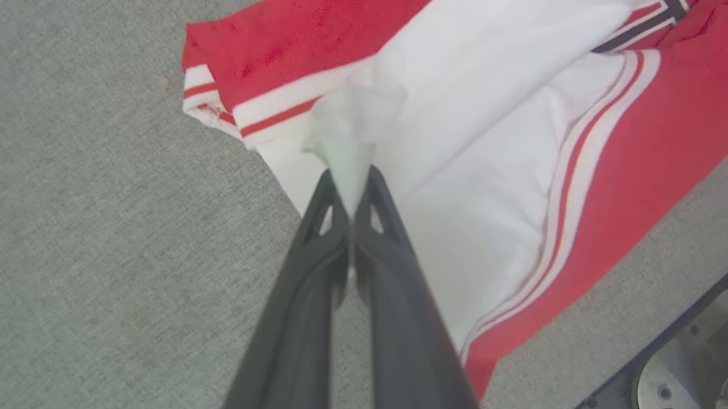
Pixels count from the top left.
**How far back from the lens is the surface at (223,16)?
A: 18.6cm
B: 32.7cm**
A

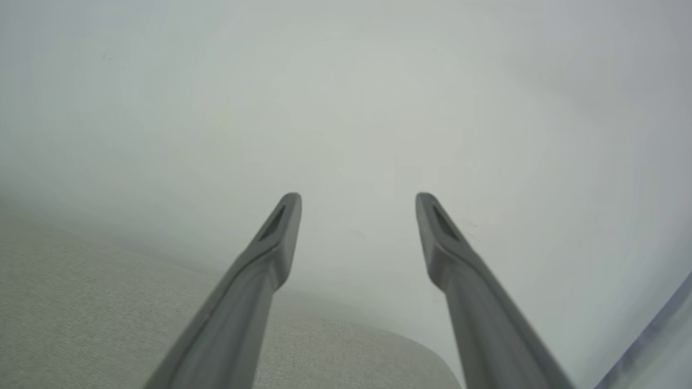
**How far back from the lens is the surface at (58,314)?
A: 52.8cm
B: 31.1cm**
B

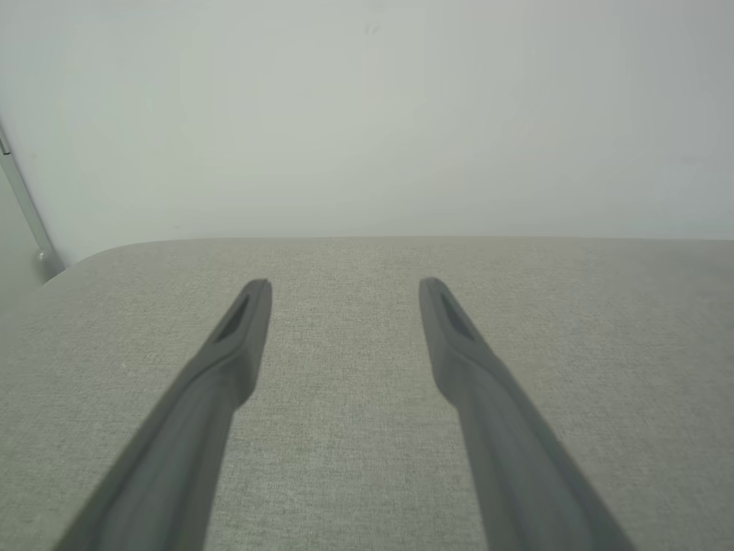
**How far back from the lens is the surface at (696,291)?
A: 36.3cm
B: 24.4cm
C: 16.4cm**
A

